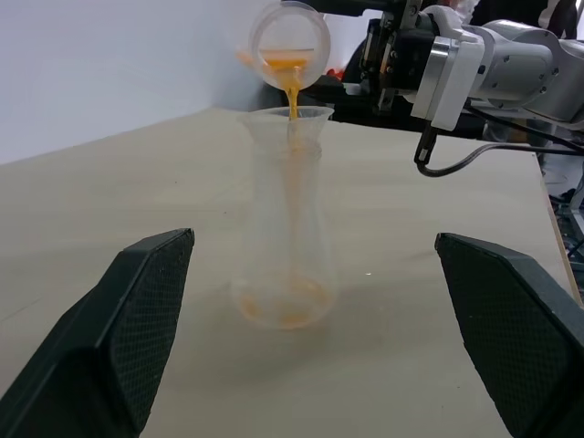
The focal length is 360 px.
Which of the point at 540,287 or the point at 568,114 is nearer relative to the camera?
the point at 540,287

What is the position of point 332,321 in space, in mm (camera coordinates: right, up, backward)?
(29, -72, -255)

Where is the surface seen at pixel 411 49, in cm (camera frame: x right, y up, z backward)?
(7.0, 10.0, -21.0)

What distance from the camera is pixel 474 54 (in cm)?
20.8

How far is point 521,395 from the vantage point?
0.07 metres

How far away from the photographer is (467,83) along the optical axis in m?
0.21

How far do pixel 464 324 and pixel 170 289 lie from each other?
71mm

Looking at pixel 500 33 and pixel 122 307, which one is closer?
pixel 122 307

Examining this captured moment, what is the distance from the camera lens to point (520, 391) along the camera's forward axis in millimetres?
67

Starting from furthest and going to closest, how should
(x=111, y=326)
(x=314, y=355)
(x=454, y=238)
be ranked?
(x=314, y=355) → (x=454, y=238) → (x=111, y=326)

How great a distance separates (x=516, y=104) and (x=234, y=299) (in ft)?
0.85

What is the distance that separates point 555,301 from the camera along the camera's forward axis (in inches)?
2.52

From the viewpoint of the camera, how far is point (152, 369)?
0.07m

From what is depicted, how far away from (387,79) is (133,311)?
8.35 inches

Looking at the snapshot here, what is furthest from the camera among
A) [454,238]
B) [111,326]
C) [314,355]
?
[314,355]

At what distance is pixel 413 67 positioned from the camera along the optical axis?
213mm

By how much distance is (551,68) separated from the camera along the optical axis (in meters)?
0.25

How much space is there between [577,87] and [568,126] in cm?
3.1

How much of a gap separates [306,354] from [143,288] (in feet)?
0.59

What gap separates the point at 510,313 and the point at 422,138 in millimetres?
207

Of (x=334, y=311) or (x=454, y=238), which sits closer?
(x=454, y=238)

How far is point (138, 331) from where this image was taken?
0.07 metres

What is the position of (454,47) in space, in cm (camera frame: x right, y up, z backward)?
(9.5, 10.1, -20.7)
